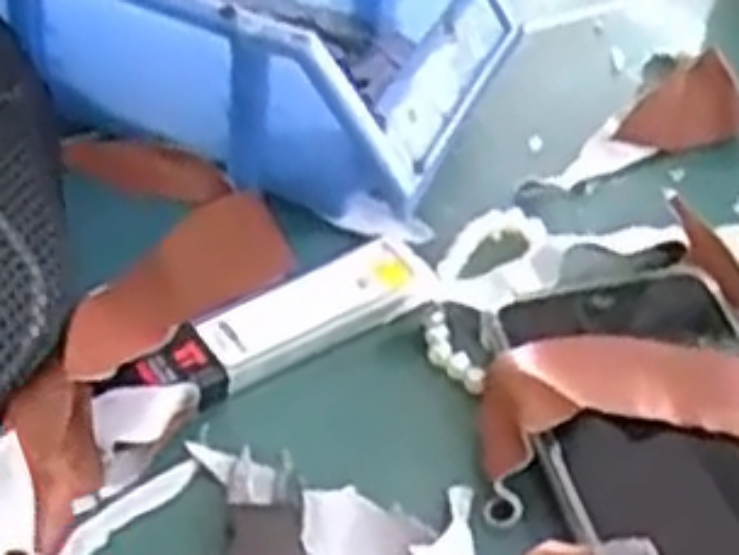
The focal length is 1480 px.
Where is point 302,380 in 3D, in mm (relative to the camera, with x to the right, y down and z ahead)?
(-21, 32, 465)

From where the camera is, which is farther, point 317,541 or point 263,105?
point 263,105

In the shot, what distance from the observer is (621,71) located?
594 millimetres

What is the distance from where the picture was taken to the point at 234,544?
39.9cm

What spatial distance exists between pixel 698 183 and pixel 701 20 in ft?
0.42

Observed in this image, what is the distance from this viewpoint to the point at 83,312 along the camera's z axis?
0.45m

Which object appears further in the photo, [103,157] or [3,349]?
[103,157]

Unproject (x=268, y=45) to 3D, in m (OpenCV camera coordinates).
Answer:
(-0.032, -0.073, 0.461)

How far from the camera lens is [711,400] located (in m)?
0.45

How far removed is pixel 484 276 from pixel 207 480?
12.0 cm

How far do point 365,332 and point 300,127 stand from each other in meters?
0.07

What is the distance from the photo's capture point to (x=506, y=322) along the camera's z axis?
0.47 meters

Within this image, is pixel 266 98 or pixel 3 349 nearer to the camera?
pixel 3 349

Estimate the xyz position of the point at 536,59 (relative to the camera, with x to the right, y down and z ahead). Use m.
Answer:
(0.063, -0.083, 0.567)

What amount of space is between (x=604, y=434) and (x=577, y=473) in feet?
0.05

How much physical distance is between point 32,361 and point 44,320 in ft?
0.04

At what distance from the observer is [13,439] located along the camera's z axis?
0.40 metres

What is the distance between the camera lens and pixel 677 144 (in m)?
0.56

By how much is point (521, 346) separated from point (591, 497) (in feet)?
0.17

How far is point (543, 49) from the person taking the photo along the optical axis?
0.57m

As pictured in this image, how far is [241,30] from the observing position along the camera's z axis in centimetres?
46.3
